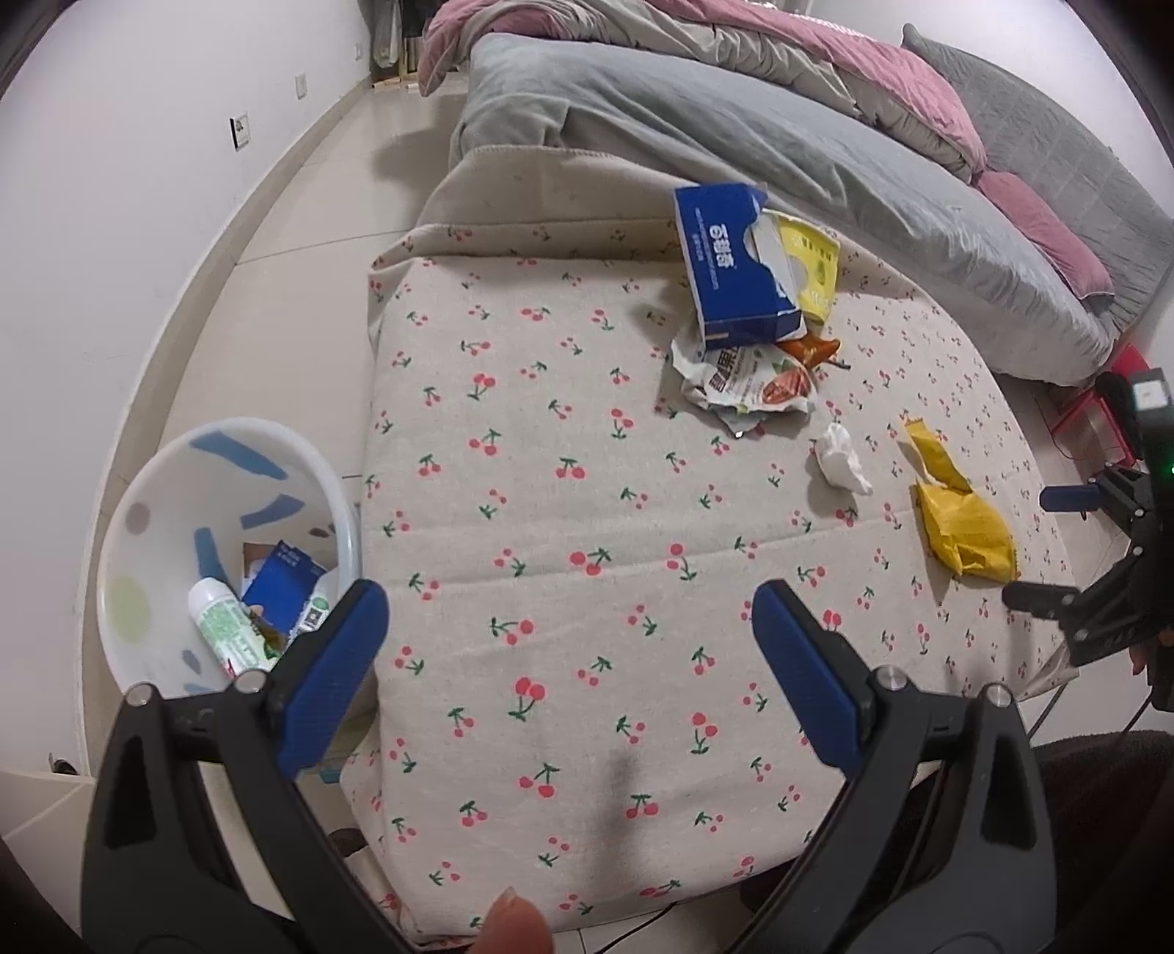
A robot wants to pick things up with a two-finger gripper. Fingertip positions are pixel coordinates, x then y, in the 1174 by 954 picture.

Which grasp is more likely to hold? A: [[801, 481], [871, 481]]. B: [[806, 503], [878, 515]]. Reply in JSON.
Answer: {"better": "A", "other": "slips"}

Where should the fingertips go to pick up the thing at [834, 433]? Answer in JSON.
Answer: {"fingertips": [[801, 463], [864, 467]]}

